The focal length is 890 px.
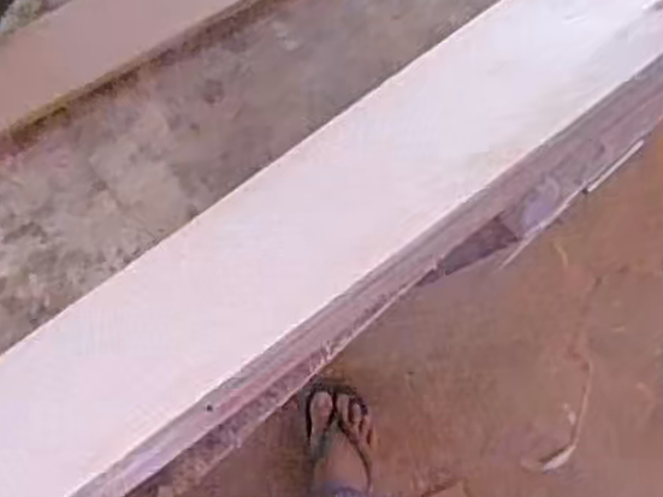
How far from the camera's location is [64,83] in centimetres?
57.9

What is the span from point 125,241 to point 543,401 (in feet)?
3.430

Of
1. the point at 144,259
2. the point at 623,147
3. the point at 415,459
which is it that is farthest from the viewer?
the point at 415,459

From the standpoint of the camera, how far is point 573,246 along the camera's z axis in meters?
1.505

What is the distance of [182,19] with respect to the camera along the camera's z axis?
612 mm

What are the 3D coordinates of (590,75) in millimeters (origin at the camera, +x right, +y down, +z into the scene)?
(134, -90, 486)

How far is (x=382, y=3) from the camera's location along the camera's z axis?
2.044 ft

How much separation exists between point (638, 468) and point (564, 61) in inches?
44.00

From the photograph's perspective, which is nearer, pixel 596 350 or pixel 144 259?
pixel 144 259

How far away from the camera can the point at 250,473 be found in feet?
4.354

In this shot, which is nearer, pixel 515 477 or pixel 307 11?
pixel 307 11

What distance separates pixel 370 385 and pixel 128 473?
1018mm

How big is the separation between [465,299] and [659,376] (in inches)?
13.77

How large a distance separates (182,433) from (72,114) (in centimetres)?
27.0

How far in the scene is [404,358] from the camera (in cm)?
141.1

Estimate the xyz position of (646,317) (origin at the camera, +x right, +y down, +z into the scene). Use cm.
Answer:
(51.8, 11.6, 151.4)

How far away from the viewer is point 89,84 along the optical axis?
58.1 centimetres

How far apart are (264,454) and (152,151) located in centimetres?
84.4

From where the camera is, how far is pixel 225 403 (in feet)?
1.285

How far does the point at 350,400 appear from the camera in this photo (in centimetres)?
136.8

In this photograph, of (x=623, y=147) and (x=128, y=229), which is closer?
(x=128, y=229)

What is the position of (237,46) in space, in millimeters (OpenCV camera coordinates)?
(-63, -133, 592)

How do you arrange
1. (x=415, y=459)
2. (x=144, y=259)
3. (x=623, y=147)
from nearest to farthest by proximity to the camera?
(x=144, y=259) → (x=623, y=147) → (x=415, y=459)
